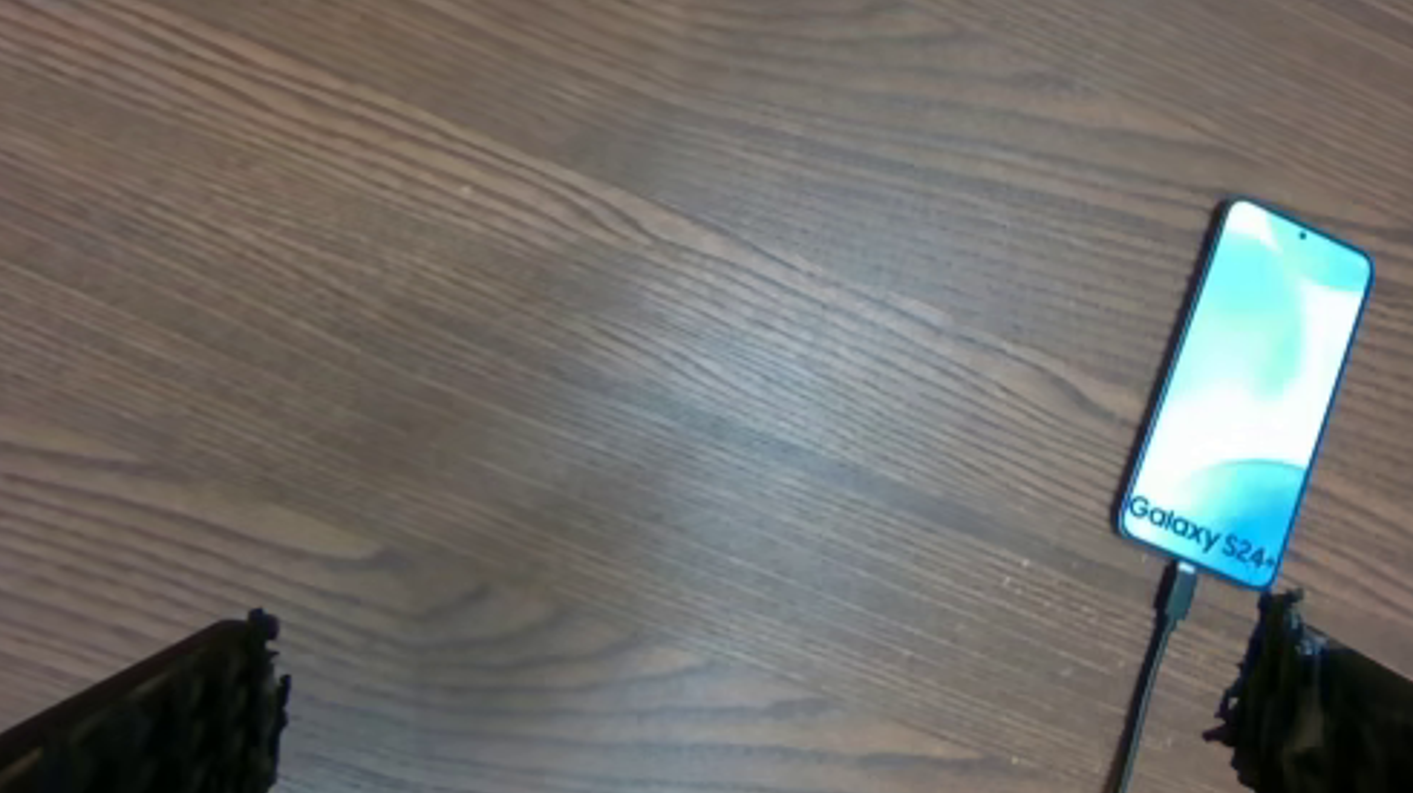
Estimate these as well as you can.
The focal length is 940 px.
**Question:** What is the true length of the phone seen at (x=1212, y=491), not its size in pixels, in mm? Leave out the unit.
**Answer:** 155

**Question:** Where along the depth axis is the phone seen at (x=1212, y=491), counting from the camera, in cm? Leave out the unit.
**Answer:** 39.4

